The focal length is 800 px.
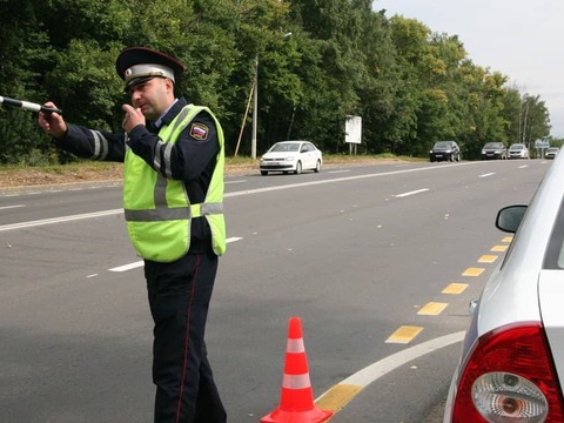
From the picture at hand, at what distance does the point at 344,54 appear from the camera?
5763 centimetres

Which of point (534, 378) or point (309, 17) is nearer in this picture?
point (534, 378)

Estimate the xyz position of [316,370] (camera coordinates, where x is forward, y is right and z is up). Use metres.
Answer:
(5.17, 0.23, -1.03)

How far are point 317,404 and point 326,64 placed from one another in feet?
177

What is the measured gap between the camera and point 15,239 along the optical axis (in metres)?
11.0

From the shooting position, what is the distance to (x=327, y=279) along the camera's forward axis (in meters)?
8.39

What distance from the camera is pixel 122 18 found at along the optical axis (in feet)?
108

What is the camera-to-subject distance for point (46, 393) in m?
4.71

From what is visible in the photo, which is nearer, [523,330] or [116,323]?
[523,330]

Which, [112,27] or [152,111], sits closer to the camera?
[152,111]

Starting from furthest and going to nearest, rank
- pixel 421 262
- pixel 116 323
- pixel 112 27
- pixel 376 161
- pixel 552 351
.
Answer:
pixel 376 161
pixel 112 27
pixel 421 262
pixel 116 323
pixel 552 351

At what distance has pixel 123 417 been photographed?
14.2 ft

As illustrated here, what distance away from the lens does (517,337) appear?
6.43 feet

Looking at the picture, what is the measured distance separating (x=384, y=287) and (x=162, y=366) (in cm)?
475

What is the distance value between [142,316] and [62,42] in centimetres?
3023

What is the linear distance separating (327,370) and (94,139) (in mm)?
2321

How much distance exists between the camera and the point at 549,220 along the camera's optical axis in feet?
8.24

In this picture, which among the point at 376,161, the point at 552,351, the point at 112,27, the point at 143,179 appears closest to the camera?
the point at 552,351

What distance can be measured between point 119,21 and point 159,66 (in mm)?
30980

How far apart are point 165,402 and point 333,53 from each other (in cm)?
5455

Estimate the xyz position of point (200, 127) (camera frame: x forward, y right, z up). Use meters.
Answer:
(3.45, -0.35, 0.36)

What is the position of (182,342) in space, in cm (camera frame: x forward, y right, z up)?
(347, -43, -57)

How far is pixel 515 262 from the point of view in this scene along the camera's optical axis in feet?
7.95
